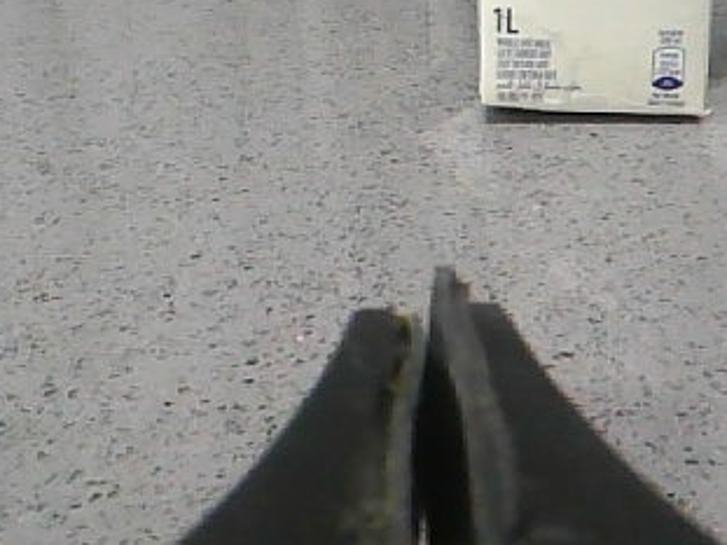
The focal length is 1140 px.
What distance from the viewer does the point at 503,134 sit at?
14.70 inches

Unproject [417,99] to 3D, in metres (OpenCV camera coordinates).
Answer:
(0.019, -0.062, 0.405)

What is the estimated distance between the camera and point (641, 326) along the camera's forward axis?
273mm

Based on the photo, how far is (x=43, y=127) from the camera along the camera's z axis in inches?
16.11

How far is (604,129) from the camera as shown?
0.369 m

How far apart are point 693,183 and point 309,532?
10.90 inches

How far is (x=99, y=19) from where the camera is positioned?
1.692ft

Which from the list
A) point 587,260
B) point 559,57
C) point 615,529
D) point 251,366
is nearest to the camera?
point 615,529

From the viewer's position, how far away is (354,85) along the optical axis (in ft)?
1.384

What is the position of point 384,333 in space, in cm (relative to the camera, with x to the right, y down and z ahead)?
(0.2, 0.6, 11.3)

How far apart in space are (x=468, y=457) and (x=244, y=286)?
218mm

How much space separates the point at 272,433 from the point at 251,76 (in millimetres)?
221

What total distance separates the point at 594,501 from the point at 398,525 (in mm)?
14

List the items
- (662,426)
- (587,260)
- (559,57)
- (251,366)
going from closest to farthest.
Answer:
(662,426) → (251,366) → (587,260) → (559,57)

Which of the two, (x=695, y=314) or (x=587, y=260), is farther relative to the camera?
(x=587, y=260)

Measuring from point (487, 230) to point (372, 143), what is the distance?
71 millimetres

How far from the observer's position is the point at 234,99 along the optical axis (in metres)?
0.420

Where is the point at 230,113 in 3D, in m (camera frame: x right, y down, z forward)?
(-0.048, -0.056, 0.407)

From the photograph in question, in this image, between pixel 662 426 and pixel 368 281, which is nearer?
pixel 662 426

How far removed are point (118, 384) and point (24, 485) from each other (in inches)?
1.35

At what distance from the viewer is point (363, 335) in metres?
0.113

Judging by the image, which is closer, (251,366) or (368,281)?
(251,366)

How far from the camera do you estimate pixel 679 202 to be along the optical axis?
0.324 meters
